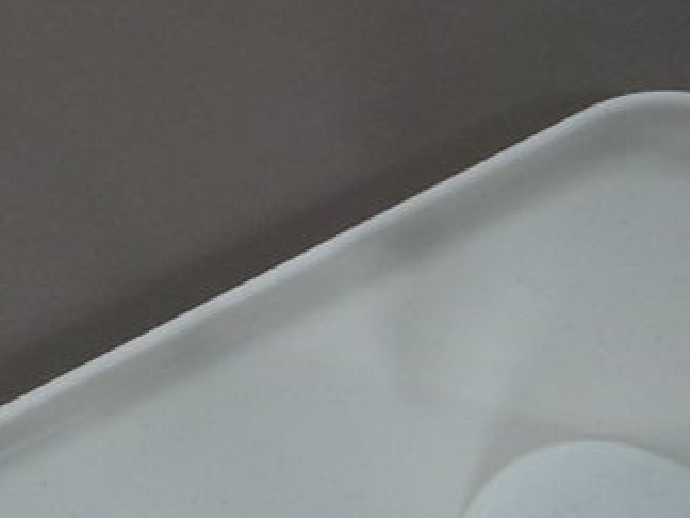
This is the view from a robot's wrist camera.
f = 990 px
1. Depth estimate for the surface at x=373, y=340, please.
Approx. 0.209 m.
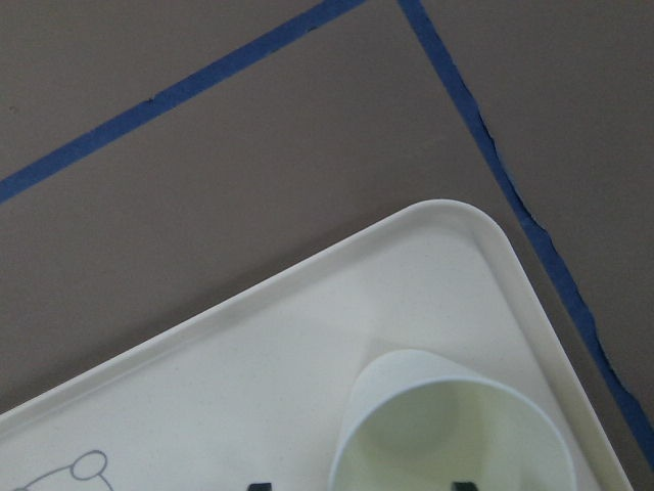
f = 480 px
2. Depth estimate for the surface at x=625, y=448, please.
Approx. 0.232 m.
